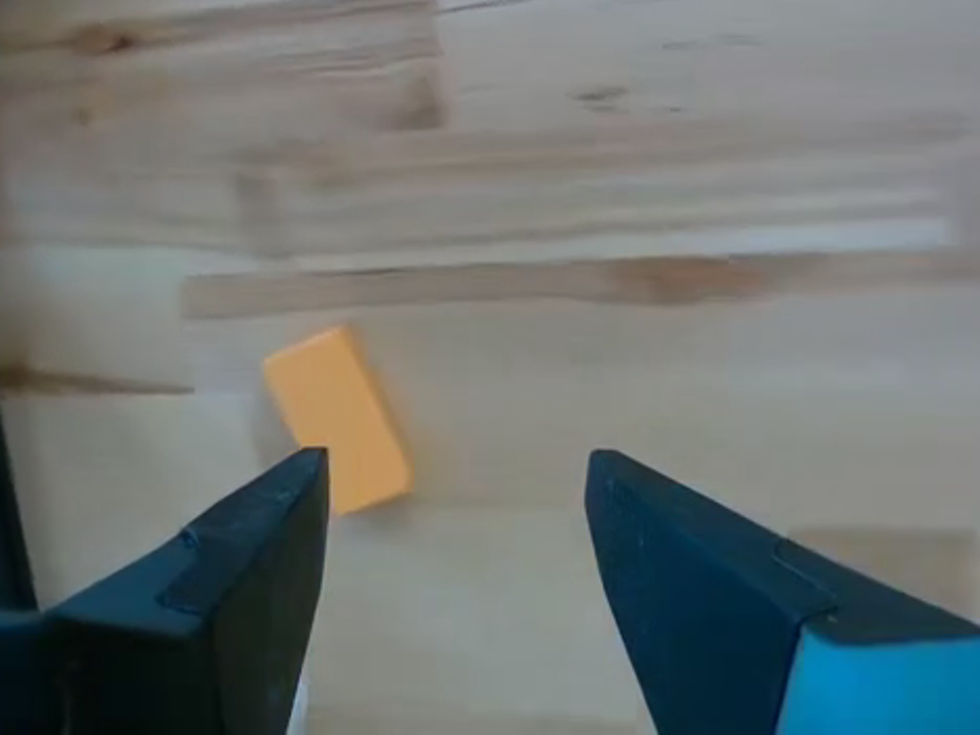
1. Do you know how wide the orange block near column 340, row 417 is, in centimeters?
3.6 cm
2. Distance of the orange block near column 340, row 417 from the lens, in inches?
9.5 in
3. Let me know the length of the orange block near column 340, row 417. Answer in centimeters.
6.4 cm
